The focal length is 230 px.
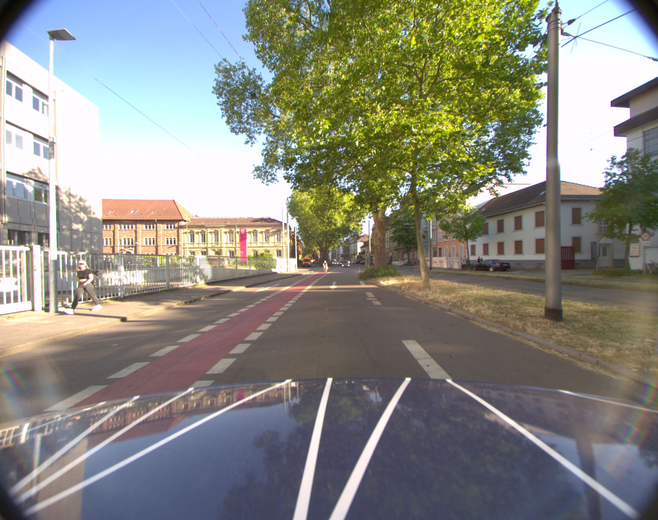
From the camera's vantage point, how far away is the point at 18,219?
21.7 m

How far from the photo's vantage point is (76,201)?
27.0 meters

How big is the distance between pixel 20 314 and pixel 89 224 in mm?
30861

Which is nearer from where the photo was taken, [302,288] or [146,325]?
[146,325]

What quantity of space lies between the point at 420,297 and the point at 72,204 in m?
38.6

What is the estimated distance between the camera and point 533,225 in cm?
2860

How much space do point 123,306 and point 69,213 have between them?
94.5 ft

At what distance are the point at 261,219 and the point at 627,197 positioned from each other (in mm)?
56947

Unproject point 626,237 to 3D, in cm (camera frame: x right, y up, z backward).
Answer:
(2204, 188, -1717)

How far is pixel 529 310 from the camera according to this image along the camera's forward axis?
6.21m

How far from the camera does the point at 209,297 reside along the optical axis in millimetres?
11353

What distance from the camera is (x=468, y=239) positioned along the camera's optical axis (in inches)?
1421

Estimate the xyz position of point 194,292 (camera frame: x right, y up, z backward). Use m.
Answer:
(-7.55, -1.66, -12.85)

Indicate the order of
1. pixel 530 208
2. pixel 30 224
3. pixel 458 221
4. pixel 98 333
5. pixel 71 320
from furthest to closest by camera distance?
pixel 458 221 > pixel 530 208 > pixel 30 224 > pixel 71 320 > pixel 98 333

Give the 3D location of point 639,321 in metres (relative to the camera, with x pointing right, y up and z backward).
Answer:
(7.14, -1.36, -5.33)

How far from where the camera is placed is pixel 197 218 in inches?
2264

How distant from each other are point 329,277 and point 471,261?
29341mm

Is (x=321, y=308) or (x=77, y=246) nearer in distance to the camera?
(x=321, y=308)

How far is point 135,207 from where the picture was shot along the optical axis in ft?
180

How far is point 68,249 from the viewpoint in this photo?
26072 millimetres

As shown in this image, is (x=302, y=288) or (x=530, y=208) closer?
(x=302, y=288)

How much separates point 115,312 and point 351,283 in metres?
12.1

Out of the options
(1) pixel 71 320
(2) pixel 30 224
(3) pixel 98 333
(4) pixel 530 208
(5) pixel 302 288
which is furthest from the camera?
(4) pixel 530 208
